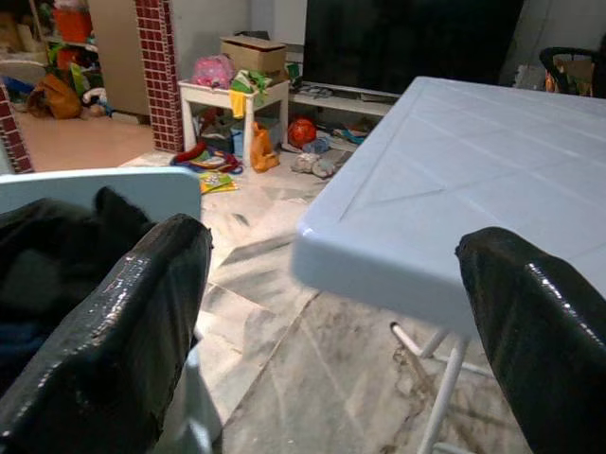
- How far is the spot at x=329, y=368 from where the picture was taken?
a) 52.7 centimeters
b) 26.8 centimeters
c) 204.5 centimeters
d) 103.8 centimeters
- d
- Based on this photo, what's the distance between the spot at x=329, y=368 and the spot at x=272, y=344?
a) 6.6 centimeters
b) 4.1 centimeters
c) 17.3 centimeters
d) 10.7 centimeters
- c
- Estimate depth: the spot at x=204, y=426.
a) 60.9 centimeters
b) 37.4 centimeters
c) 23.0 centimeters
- a
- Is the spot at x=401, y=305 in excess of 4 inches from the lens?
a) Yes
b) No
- a
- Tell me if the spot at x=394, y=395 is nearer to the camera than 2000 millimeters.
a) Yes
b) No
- a
